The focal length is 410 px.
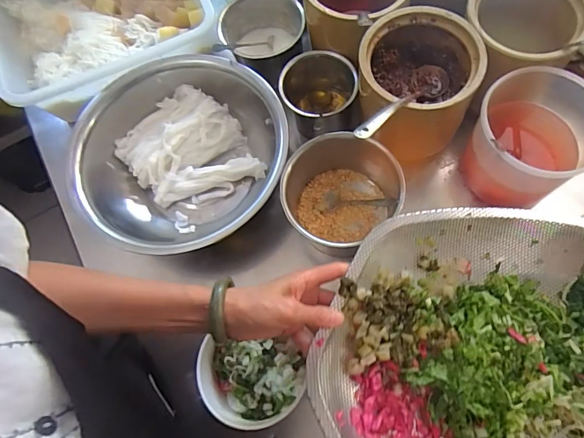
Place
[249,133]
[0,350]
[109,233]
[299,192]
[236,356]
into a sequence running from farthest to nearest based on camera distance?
[249,133]
[299,192]
[109,233]
[236,356]
[0,350]

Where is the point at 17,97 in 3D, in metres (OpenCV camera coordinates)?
(-0.399, -0.181, 0.640)

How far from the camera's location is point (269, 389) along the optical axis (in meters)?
0.497

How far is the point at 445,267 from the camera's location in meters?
0.466

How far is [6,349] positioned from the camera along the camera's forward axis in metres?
0.251

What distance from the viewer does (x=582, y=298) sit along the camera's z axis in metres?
0.442

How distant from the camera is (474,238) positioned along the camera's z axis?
0.454m

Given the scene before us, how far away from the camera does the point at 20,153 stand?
48.58 inches

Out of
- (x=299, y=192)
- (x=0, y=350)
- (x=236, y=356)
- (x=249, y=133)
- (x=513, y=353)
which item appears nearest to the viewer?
(x=0, y=350)

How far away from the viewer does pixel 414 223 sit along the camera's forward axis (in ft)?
1.466

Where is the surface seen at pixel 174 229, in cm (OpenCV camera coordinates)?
(-17.5, 1.4, 65.1)

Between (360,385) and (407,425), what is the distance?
6.5 cm

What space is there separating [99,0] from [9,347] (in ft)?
2.362

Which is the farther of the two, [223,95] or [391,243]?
[223,95]

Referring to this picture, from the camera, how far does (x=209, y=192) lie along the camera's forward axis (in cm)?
66.6

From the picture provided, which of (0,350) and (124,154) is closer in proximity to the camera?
(0,350)

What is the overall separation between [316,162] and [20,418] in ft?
1.484

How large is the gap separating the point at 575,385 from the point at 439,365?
0.504 feet

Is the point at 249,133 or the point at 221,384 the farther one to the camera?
the point at 249,133

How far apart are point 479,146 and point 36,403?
55.2 centimetres

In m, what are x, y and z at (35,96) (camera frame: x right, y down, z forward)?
(-0.376, -0.183, 0.643)

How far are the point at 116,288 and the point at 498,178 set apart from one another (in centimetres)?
51.1

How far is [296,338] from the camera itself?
1.461ft
